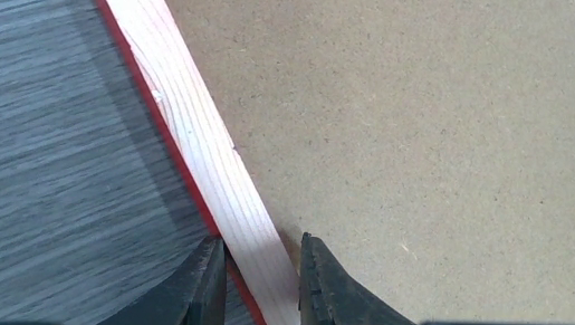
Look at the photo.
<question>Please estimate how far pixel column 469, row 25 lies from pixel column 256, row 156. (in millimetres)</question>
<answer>Around 96 millimetres.</answer>
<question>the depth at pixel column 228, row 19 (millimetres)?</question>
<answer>That's 156 millimetres.</answer>
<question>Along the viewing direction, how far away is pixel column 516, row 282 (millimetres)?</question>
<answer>Roughly 180 millimetres.</answer>
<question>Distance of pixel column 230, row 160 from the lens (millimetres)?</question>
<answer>Roughly 147 millimetres.</answer>
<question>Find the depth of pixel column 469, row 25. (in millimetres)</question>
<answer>Roughly 185 millimetres.</answer>
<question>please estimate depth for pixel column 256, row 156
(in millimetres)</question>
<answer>155 millimetres, roughly.</answer>
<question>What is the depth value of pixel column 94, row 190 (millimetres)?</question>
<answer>Close to 141 millimetres.</answer>
